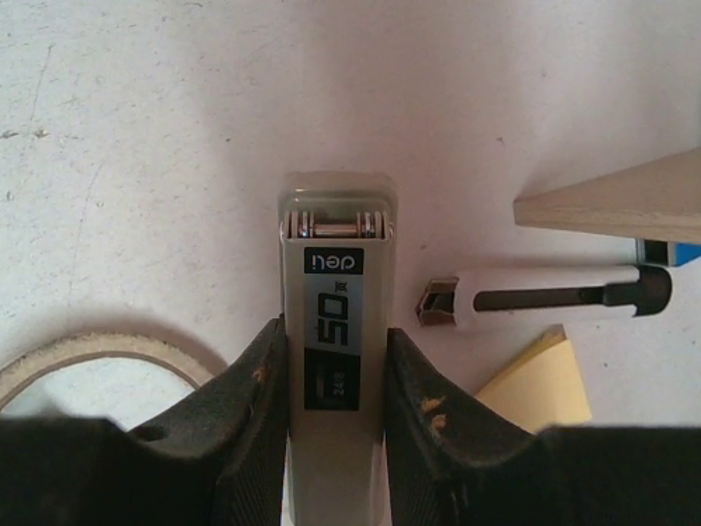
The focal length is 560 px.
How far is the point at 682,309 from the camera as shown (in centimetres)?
33.1

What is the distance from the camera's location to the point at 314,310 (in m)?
0.121

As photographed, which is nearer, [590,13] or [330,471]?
[330,471]

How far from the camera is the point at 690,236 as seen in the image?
187mm

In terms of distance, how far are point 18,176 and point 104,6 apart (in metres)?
0.058

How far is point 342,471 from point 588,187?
19.3 cm

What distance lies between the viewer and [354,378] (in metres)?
0.124

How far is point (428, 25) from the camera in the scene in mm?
223

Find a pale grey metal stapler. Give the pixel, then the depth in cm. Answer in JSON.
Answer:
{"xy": [338, 250], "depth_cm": 11.7}

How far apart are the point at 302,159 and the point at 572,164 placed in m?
0.143

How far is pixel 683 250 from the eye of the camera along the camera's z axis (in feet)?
0.953

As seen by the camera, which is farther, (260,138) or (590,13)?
(590,13)

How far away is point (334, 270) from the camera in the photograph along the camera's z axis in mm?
118

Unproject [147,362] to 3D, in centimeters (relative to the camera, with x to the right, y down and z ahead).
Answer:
(-6.8, 3.4, 18.6)

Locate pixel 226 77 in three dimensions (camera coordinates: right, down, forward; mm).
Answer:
(-42, -63, 188)

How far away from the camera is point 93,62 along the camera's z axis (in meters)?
0.168

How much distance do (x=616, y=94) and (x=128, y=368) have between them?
25.8 cm

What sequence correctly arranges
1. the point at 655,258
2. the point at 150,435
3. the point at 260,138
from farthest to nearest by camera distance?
the point at 655,258 → the point at 260,138 → the point at 150,435
